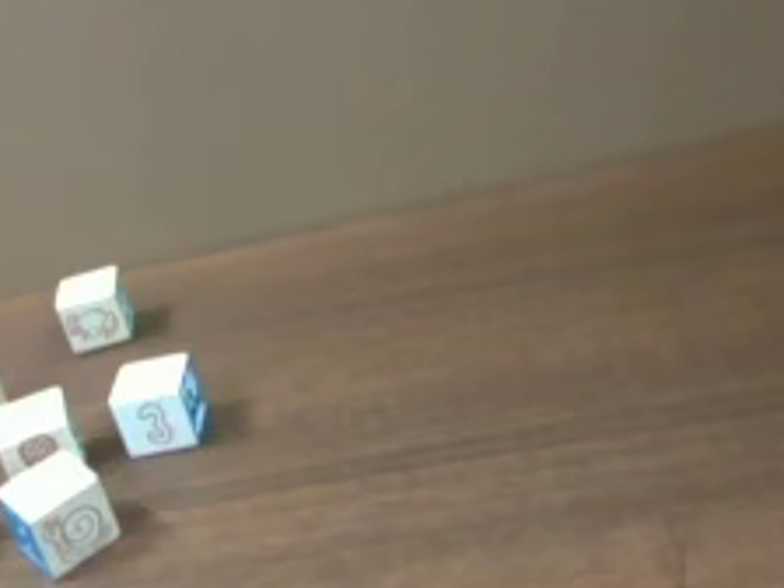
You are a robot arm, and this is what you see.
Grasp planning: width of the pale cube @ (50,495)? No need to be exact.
34 mm.
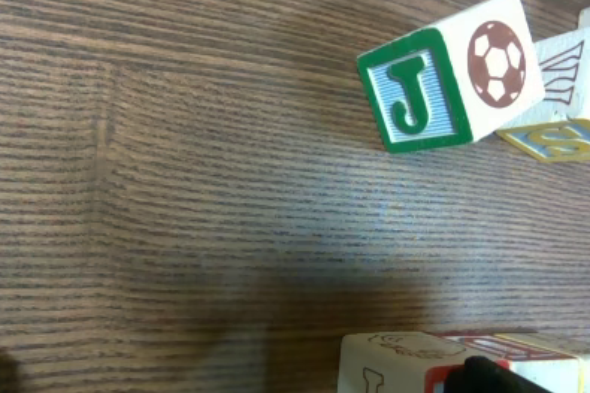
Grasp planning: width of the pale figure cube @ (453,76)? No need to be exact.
29 mm.
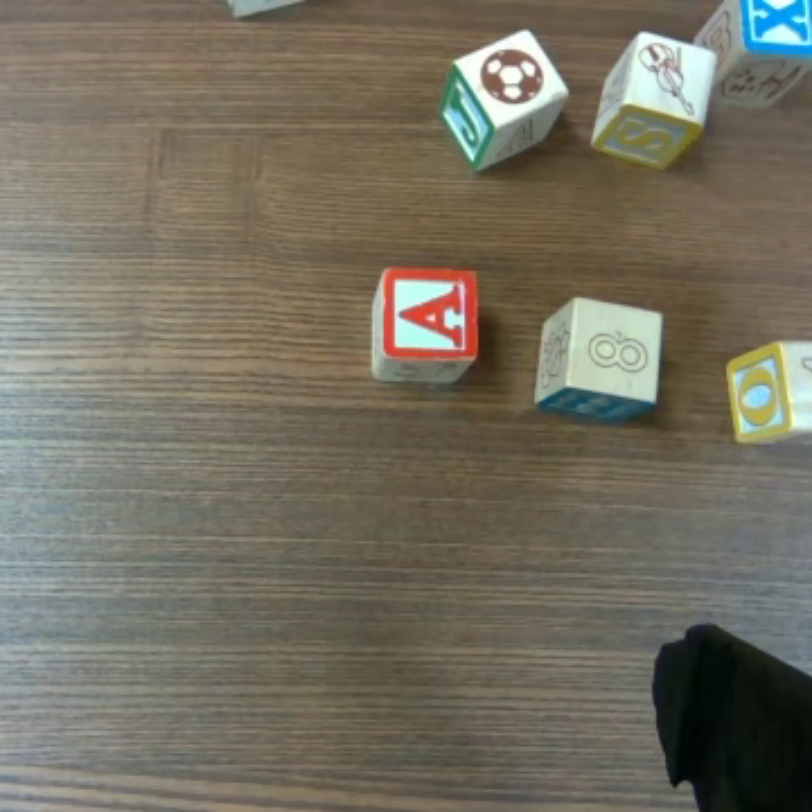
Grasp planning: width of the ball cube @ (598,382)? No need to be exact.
35 mm.
